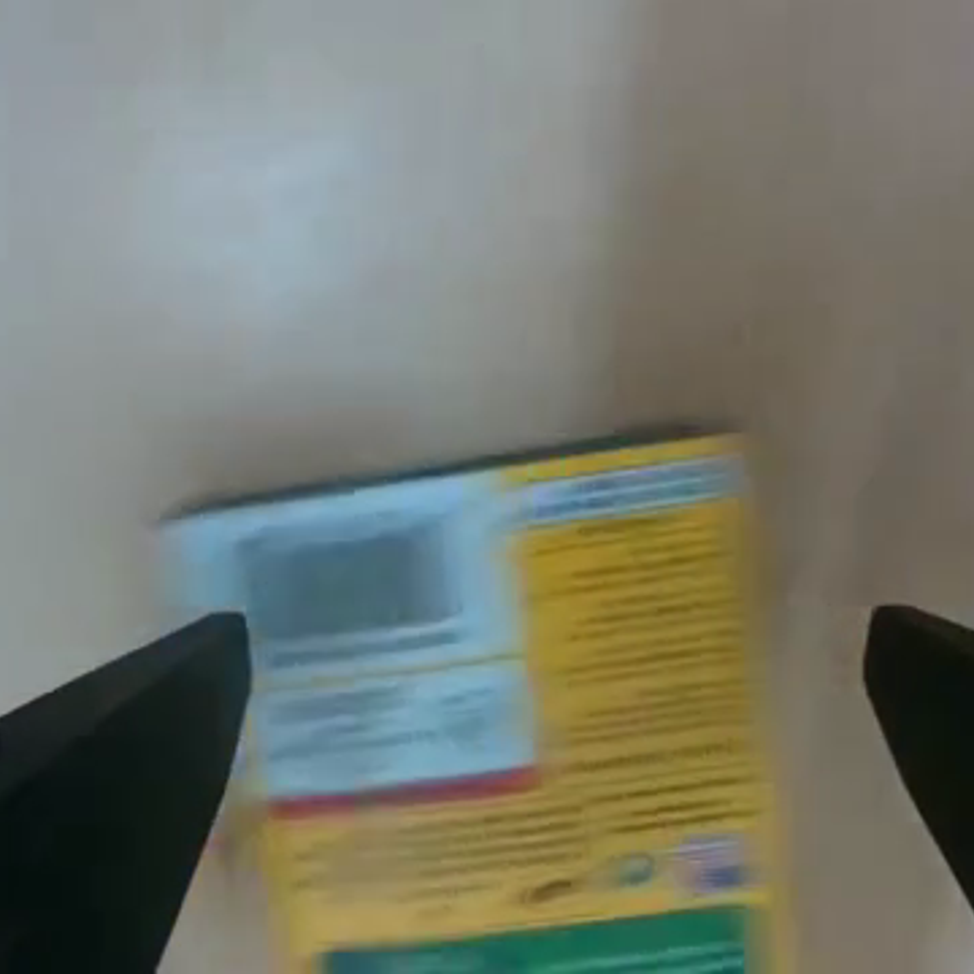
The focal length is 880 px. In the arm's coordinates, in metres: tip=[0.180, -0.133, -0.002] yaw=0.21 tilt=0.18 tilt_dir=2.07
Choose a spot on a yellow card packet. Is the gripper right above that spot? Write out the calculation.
Yellow card packet: at (512, 688)
Spot straight below the gripper: (570, 642)
Gap right in the picture ≈ -0.007 m
Gap up in the picture ≈ -0.006 m
Picture right, in the arm's axes = (cos(yaw), sin(yaw)) = (cos(0.21), sin(0.21)) = (0.978, 0.208)
Picture up, in the arm's axes = (-sin(yaw), cos(yaw)) = (-0.208, 0.978)
Move = gap right × picture right + gap up × picture up = -0.007 × (0.978, 0.208) + (-0.006) × (-0.208, 0.978) = (-0.006, -0.007) m
Goal = tip + move = (0.180, -0.133) + (-0.006, -0.007) = (0.174, -0.140) m
Distance to move = √((-0.006)² + (-0.007)²) = 0.009 m
Lined up (within 0.02 m)? 0.009 < 0.02, so yes
